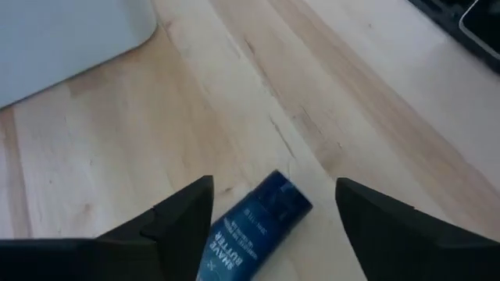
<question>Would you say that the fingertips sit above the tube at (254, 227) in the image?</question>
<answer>yes</answer>
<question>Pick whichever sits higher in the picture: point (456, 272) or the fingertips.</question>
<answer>the fingertips</answer>
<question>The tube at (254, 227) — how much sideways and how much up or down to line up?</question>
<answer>left: 0.9 cm; down: 2.6 cm</answer>
